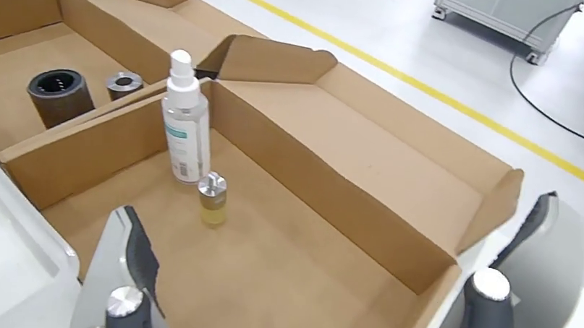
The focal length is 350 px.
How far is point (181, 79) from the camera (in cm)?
28.5
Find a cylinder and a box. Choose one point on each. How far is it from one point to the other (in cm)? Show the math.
Cylinder: at (60, 93), depth ≈ 32.4 cm
Box: at (297, 305), depth ≈ 30.5 cm
Offset across the image ≈ 30.1 cm
Depth offset = 32.4 - 30.5 = 1.9 cm
Straight-line distance = √(offset across the image² + depth offset²) = √(30.1² + 1.9²) = 30.2 cm
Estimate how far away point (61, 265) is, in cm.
19.6
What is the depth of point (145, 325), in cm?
8.0
